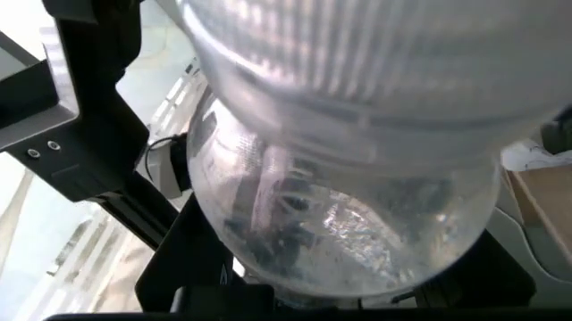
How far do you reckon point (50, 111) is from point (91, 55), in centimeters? About 4.4 cm
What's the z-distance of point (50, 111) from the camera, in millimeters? About 163 mm
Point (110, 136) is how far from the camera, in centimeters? About 18.0 cm
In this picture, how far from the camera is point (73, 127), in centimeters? About 16.3 cm
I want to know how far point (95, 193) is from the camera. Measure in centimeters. About 19.7 cm
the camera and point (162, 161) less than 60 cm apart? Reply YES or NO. YES
